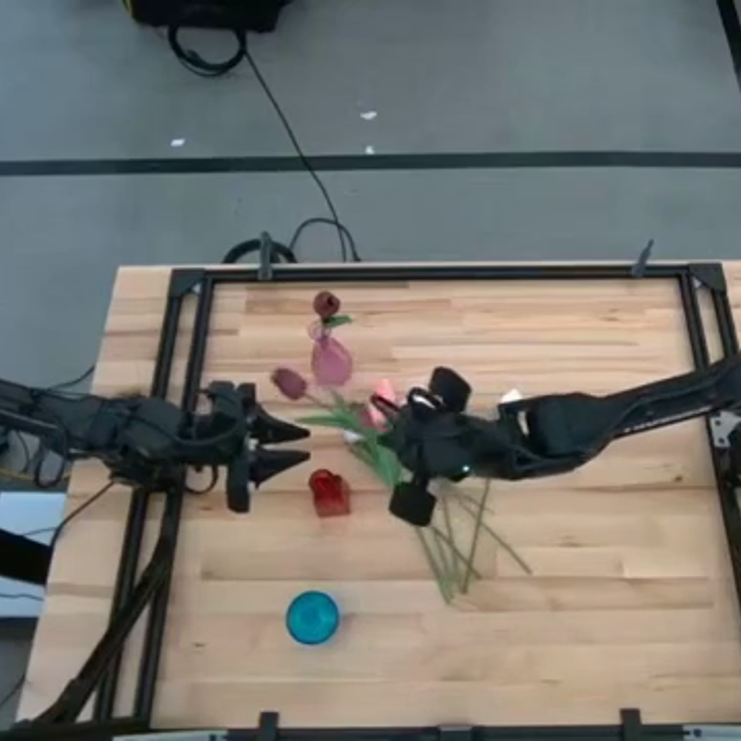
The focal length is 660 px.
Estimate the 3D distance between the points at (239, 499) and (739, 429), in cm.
67.6
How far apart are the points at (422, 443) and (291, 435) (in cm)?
25.3
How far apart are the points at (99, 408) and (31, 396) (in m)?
0.086
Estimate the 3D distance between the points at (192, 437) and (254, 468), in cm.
8.8
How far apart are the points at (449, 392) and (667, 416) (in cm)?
25.6
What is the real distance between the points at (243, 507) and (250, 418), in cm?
13.3
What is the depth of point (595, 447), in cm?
66.3
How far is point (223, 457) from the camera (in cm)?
83.0
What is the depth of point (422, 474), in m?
0.770
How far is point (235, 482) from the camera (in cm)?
77.4
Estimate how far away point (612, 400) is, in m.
0.673
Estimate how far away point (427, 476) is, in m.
0.766
